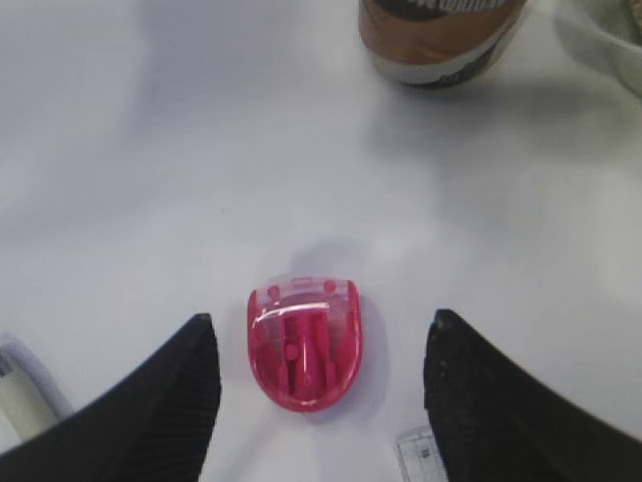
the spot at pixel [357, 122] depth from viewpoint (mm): 195
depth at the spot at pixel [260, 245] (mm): 182
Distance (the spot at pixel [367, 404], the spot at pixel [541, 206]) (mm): 95
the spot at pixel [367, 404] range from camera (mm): 165
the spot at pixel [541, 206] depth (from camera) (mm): 182
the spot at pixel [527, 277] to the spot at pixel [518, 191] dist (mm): 32
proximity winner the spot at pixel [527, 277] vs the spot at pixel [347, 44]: spot at pixel [527, 277]
